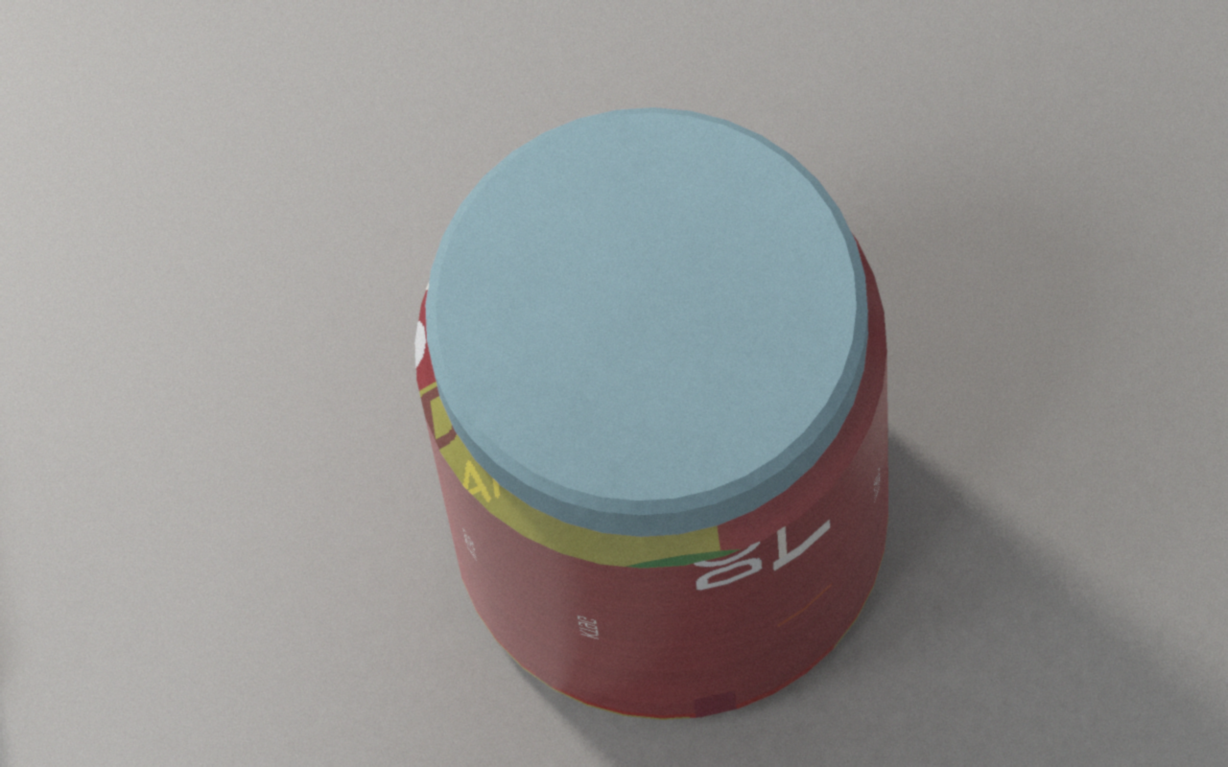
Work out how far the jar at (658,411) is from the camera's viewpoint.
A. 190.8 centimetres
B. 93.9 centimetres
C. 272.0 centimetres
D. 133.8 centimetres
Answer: B. 93.9 centimetres
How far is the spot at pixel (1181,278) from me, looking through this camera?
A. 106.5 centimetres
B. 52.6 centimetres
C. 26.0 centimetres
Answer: A. 106.5 centimetres
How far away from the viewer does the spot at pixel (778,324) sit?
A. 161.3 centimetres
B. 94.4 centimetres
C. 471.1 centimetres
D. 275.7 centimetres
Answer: B. 94.4 centimetres
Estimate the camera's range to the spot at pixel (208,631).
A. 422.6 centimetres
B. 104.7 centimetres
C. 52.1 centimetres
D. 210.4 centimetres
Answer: B. 104.7 centimetres
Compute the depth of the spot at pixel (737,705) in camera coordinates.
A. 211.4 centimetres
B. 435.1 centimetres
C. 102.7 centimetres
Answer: C. 102.7 centimetres
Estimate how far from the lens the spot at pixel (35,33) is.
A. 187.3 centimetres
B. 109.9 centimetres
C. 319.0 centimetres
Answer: B. 109.9 centimetres
